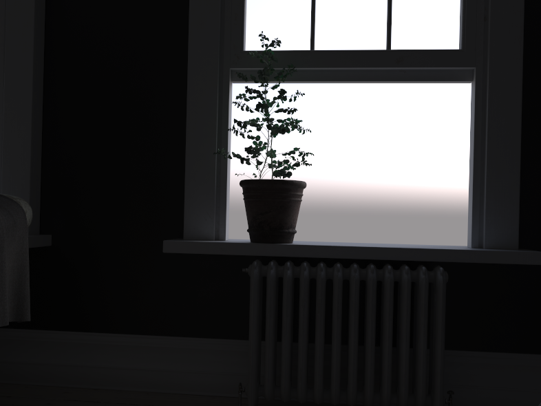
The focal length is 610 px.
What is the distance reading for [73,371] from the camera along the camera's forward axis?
363 centimetres

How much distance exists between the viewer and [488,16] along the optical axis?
3.37 m

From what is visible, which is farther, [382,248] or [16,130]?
[16,130]

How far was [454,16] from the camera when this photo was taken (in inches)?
134

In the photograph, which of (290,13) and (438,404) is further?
(290,13)

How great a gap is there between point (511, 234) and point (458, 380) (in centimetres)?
87

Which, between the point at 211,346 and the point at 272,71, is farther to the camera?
the point at 211,346

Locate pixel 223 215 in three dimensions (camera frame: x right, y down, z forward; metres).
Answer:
(-0.27, 0.07, 3.49)

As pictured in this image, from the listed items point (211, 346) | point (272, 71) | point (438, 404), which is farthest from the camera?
point (211, 346)

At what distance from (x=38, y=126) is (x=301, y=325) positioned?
6.49 ft

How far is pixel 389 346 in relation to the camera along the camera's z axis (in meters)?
3.11

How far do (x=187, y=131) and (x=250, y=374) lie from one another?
1.39 meters

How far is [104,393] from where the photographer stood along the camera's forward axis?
3531mm

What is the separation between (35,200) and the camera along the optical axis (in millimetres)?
3650

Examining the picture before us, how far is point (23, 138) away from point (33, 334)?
1.19 meters

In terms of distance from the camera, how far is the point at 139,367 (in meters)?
3.61

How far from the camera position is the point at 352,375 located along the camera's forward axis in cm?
312

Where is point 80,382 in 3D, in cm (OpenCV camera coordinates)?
(-114, 108, 362)

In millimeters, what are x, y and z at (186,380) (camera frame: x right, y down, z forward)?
(-491, 1041, 3559)

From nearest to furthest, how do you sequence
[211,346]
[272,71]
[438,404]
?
[438,404]
[272,71]
[211,346]

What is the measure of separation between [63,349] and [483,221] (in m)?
2.56

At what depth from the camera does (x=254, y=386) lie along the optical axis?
3.18 metres

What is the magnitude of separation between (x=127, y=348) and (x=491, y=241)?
2.17 m
